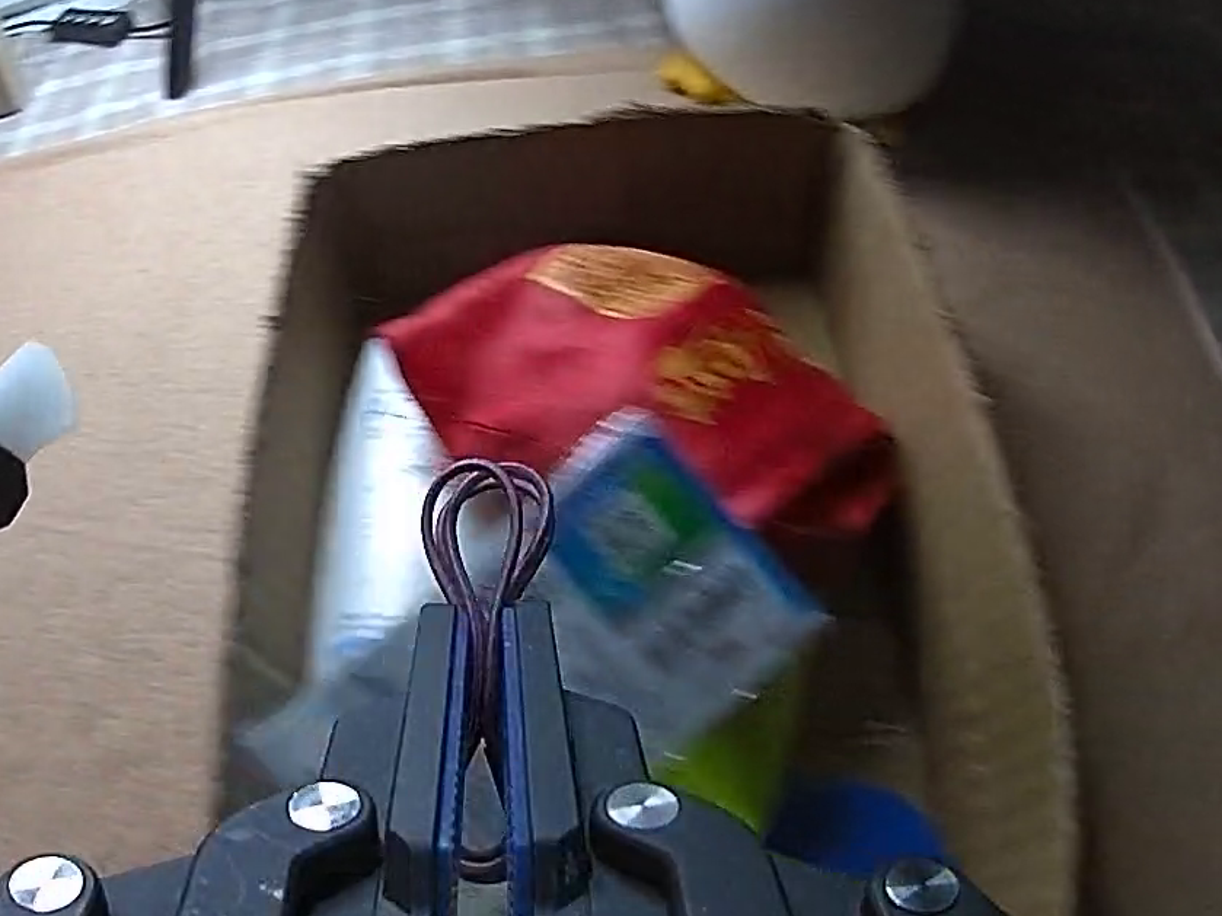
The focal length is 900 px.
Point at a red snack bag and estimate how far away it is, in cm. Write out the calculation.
Position in the image: (546, 342)
Edge pixels: (420, 307), (892, 467)
Size in the image = √((892 − 420)² + (467 − 307)²) = 498 px
Real size ≈ 13.0 cm
Depth = focal length × real size / size in the image = 900 × 13.0 / 498 = 23.5 cm
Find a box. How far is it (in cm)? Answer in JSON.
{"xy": [934, 692], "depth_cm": 19.9}
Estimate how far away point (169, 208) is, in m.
0.370
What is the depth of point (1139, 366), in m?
0.252
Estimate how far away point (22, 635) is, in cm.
26.5
